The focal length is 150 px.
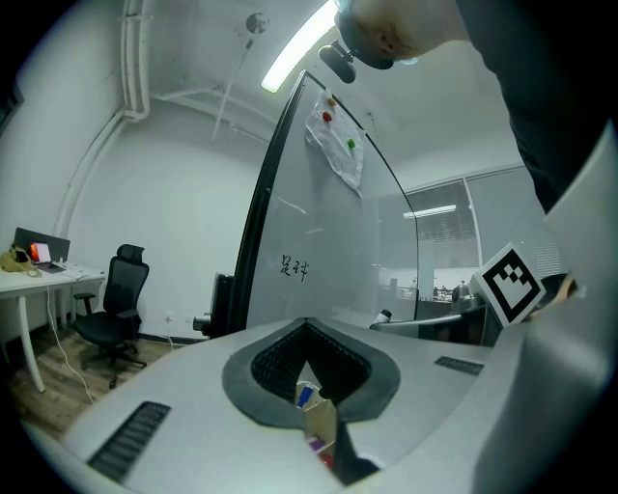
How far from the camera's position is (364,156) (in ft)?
1.329

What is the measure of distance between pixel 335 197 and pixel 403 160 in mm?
2519

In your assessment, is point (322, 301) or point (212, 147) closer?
point (322, 301)

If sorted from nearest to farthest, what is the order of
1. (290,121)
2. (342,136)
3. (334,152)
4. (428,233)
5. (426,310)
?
(290,121), (334,152), (342,136), (426,310), (428,233)

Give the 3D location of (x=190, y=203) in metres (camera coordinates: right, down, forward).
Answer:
(-1.535, -0.576, 1.552)

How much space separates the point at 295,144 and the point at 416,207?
2236 millimetres

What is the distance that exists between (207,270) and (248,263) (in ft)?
6.385

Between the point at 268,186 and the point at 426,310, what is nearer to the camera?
the point at 268,186

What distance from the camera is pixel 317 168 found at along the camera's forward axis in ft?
0.817

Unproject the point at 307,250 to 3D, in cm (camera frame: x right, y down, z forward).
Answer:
(-0.1, 0.5, 22.0)

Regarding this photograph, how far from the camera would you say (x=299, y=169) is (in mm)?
220

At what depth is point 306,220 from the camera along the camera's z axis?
0.729ft

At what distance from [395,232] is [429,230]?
1.650 metres

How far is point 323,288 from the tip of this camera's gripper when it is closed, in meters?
0.129

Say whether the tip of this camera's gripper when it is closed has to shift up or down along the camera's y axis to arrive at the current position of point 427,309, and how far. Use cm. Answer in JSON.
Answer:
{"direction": "down", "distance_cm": 64.6}

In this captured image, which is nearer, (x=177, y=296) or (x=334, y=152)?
(x=334, y=152)

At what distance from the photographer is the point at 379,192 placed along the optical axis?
18.04 inches

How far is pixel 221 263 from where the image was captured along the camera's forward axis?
5.796ft

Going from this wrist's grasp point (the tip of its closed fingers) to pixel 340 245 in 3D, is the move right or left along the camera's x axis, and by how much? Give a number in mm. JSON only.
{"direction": "right", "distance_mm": 54}

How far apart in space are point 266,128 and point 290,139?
275.9 cm

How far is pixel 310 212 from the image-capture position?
0.230 meters

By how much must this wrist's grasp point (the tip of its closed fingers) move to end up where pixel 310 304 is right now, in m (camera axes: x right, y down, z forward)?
(-0.005, 0.036, 0.106)

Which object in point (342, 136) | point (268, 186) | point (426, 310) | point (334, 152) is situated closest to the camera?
point (268, 186)

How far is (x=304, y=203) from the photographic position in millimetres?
222

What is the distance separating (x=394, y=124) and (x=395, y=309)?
292.0 centimetres

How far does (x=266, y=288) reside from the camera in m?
0.170

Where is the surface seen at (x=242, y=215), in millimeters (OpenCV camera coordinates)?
(-967, -465, 2013)
